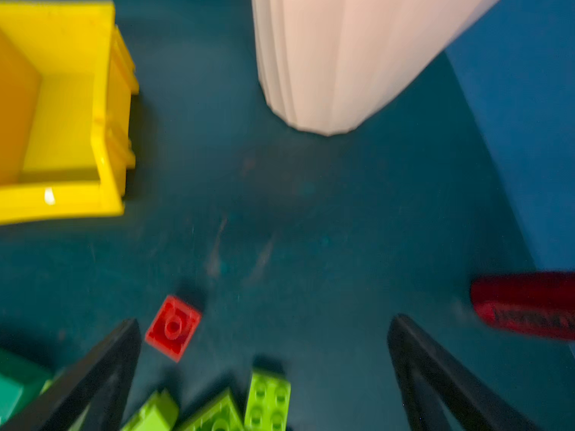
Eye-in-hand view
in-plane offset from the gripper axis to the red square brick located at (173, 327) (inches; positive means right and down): [-2.9, 4.0]
